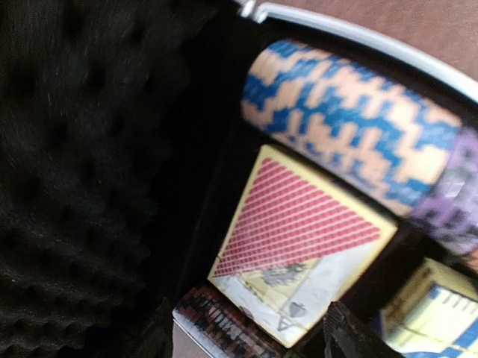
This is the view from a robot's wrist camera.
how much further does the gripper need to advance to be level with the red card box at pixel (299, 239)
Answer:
2.3 centimeters
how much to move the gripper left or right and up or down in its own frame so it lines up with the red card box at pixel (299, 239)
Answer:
right: 2.2 centimeters and up: 2.3 centimeters
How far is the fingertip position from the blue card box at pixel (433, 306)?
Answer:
7.1 centimeters
